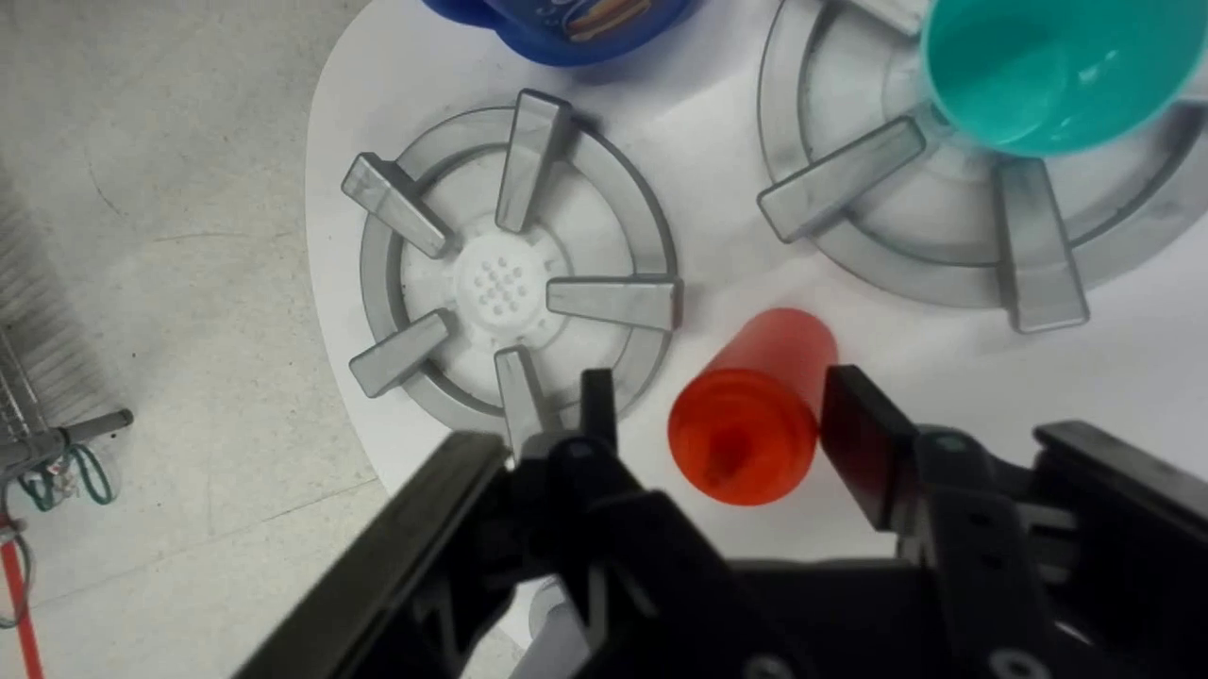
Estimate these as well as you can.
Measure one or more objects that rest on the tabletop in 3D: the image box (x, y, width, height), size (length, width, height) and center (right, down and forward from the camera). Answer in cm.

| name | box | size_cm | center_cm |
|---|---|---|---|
| gray toy stove burner | [343, 91, 339, 363] | [13.1, 11.9, 2.5] | [-3.7, -2.4, 26.2] |

